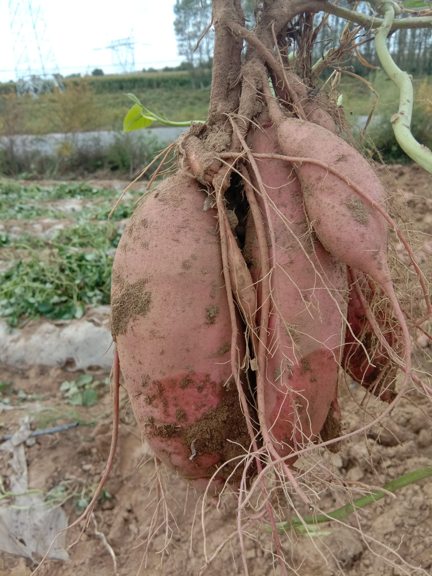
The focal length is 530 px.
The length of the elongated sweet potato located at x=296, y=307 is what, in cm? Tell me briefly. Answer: Roughly 20.0 centimetres at its longest.
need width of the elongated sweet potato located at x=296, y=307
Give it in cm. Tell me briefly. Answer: Around 5.3 centimetres, I'd say.
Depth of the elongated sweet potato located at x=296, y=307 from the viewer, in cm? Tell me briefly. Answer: Estimated at 32.6 centimetres.
